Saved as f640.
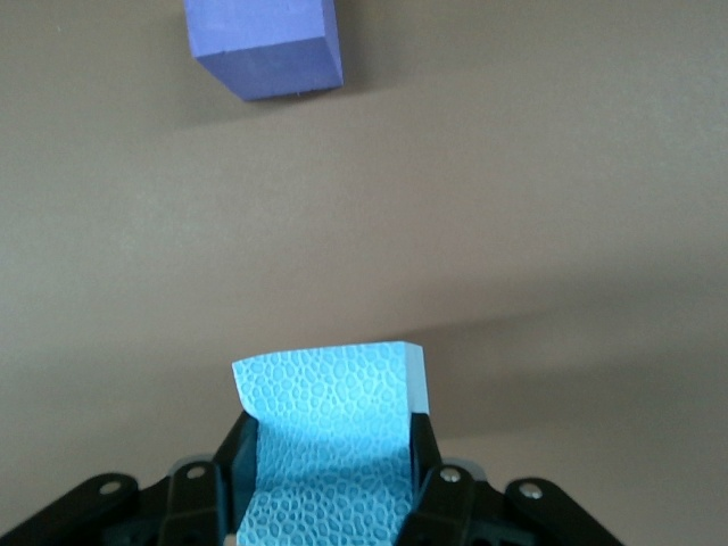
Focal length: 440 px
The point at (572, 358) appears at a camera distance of 24.6 cm.
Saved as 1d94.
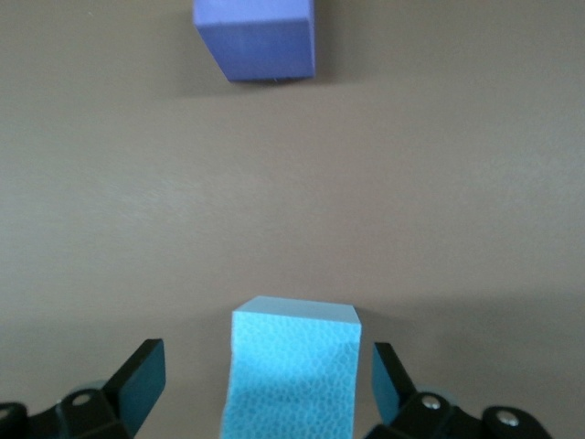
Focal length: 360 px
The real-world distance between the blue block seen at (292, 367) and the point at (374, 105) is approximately 16.5 cm.
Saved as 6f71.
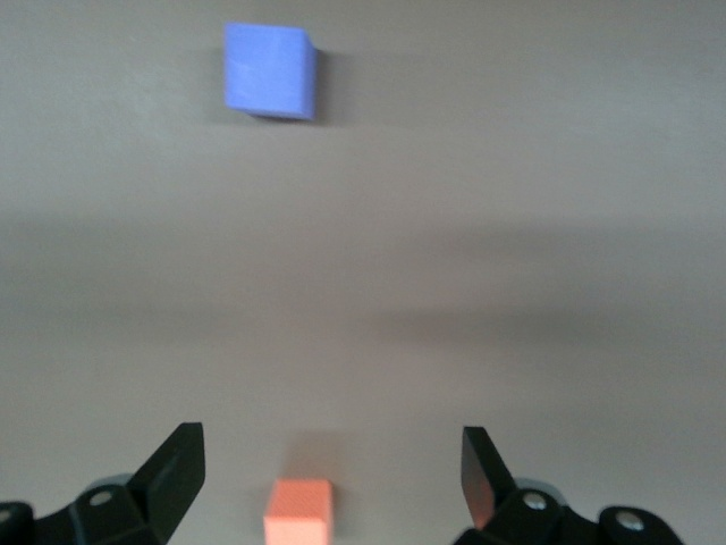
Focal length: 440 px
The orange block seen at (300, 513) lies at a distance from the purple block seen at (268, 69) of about 42.6 cm.
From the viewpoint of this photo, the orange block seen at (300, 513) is 45.9 cm away.
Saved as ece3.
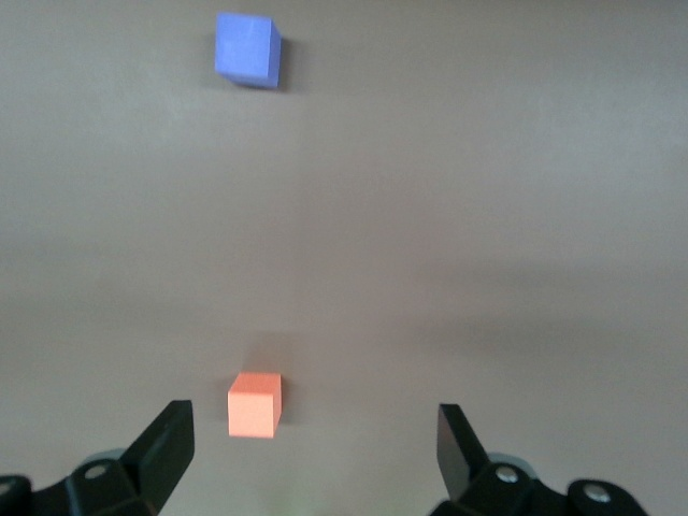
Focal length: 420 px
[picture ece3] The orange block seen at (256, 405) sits 55.5 cm from the camera.
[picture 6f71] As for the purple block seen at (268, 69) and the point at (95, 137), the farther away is the point at (95, 137).
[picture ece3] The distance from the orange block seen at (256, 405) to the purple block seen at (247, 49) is 43.8 cm.
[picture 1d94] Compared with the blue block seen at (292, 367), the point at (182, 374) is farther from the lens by 6.6 cm.
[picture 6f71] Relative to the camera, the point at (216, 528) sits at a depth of 52.0 cm.
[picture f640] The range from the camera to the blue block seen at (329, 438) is 13.7 cm.
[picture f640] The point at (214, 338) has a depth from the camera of 25.9 cm.
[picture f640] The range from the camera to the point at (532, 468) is 25.3 cm.
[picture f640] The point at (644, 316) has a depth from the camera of 24.2 cm.
